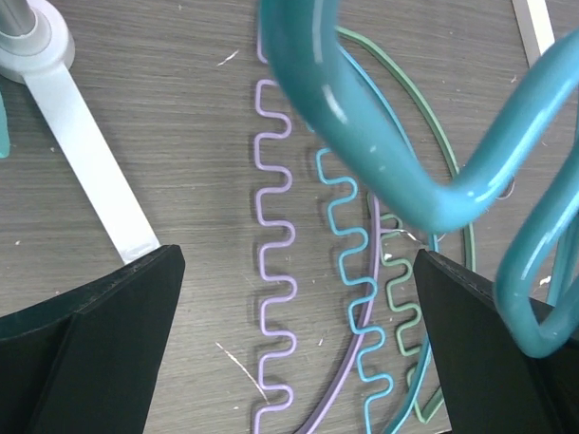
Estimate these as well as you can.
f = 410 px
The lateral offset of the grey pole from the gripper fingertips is 17 centimeters to the left.
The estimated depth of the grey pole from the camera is 24 centimeters.
